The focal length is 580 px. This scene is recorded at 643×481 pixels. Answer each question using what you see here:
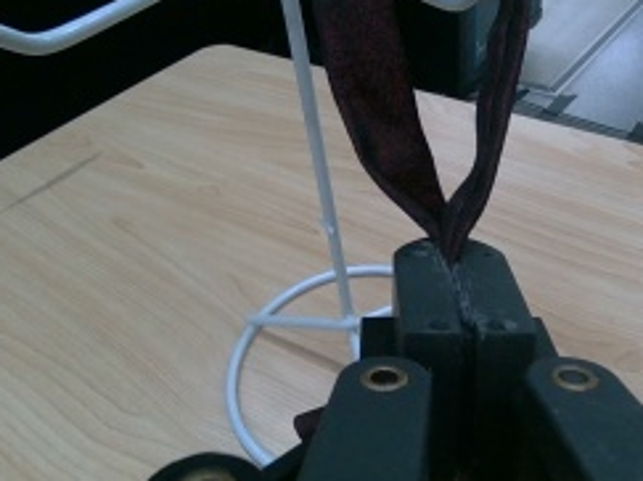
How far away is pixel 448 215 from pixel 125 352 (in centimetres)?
27.2

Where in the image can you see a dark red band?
[382,114]

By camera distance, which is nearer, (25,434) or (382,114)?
(382,114)

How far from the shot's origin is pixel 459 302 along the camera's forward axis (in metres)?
0.089

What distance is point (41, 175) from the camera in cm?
49.5

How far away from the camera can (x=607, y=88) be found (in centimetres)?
166.0

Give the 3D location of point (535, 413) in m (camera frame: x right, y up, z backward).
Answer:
(0.026, -0.021, -0.067)

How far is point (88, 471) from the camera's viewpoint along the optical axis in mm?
284

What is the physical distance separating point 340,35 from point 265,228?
0.301m

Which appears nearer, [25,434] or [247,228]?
[25,434]

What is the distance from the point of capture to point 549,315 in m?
0.296

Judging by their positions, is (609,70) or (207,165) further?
(609,70)

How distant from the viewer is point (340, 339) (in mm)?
311

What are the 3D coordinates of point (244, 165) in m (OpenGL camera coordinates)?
(-0.057, 0.057, -0.455)

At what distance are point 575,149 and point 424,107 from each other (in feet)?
0.433

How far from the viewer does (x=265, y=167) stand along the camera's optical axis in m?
0.446

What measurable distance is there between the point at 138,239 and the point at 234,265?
8.0cm

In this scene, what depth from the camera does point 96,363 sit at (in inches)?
13.12
